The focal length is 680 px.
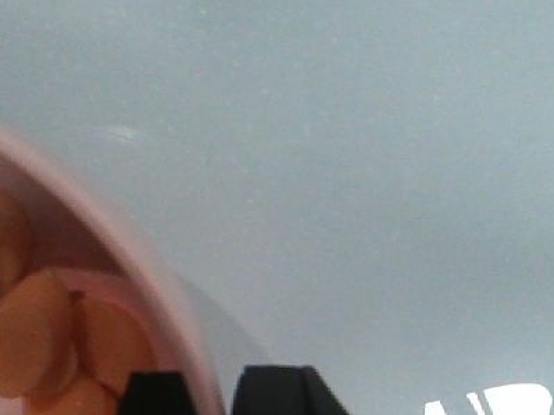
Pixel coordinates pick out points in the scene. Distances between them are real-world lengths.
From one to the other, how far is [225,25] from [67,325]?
8.1cm

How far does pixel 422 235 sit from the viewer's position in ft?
0.542

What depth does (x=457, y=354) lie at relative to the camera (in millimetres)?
166

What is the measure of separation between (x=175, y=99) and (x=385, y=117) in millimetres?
51

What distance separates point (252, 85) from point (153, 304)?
0.190 feet

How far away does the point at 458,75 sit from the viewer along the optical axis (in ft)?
0.535

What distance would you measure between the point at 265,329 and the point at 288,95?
0.189 feet

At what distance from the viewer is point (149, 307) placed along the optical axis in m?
0.153

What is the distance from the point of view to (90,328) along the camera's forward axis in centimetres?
15.3

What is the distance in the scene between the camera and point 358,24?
0.540 feet

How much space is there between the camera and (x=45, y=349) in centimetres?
14.9

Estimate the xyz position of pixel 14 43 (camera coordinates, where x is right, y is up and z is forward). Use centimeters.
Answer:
(-6.7, 4.2, 17.2)

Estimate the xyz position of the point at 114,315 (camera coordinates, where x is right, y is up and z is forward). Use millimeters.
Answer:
(-37, -25, 153)

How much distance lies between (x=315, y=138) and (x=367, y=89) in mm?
16

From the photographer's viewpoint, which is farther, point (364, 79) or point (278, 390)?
point (364, 79)

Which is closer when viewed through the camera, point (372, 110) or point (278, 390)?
point (278, 390)

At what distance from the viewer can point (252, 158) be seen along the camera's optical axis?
168mm

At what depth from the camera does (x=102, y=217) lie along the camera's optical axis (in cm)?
16.3

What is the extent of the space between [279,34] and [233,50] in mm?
12

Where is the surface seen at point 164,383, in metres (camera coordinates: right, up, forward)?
(-0.018, -0.028, 0.105)
